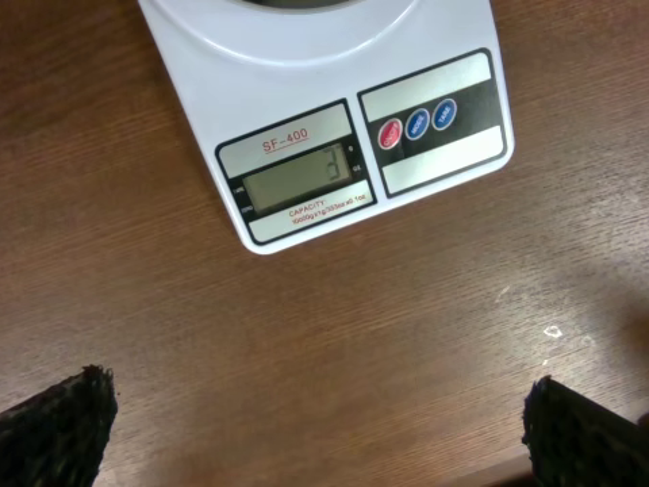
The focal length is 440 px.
(1) Order the wood counter at pixel [437, 311] and the flat white scale at pixel [299, 81] by distance to the camera: which is closest?
Solution: The flat white scale.
